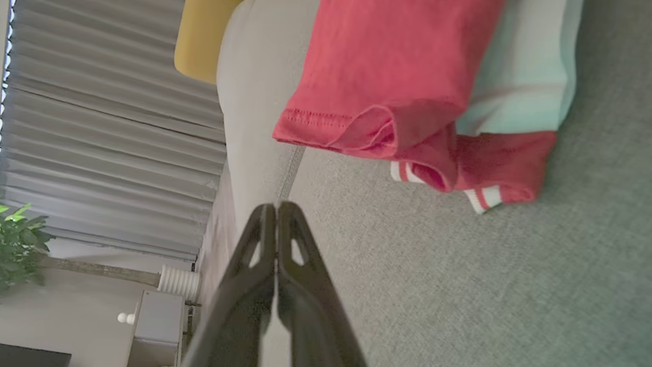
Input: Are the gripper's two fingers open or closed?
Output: Closed or nearly closed
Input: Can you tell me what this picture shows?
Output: A dark two-fingered gripper points toward a grey upholstered seat with red and pale mint clothing on it, with grey blinds, a green plant and a small cabinet in the background, seen sideways.
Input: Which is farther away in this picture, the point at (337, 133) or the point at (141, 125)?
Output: The point at (141, 125).
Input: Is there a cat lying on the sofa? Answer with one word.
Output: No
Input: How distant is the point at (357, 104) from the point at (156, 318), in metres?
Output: ~3.07m.
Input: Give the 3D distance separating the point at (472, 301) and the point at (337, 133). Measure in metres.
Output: ~0.09m.
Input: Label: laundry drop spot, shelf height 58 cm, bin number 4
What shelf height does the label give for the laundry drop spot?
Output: The label gives a shelf height of 58 cm.
